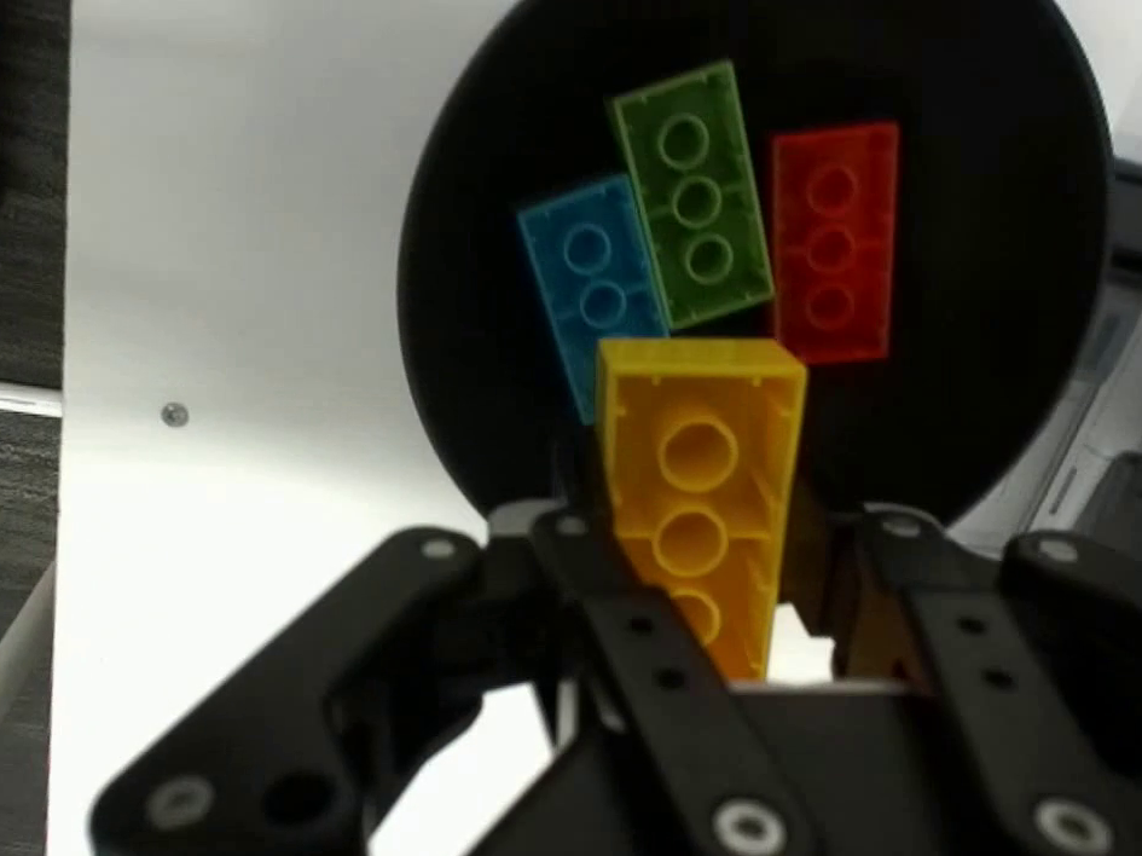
I want the one farther from the camera, the red block located at <835, 241> or the yellow block located at <696, 416>. -> the red block
For a two-finger grasp, how wide is the red block located at <835, 241>? -> 0.031 meters
what length is the red block located at <835, 241> -> 0.061 meters
I'm wondering how far the red block located at <835, 241> is from the blue block located at <589, 261>. -> 0.065 meters
